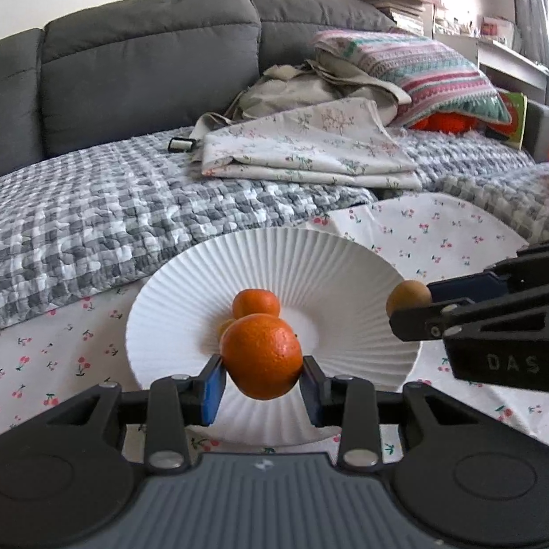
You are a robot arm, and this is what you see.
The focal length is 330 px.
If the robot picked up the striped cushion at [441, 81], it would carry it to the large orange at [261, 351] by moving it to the left in the frame.
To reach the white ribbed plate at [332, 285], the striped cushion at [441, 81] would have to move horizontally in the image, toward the left.
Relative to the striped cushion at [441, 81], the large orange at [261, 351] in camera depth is closer.
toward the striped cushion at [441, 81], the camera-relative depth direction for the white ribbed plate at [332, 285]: farther
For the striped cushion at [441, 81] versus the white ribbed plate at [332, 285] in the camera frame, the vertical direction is up.
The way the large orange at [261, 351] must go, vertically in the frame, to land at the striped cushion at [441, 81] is up.
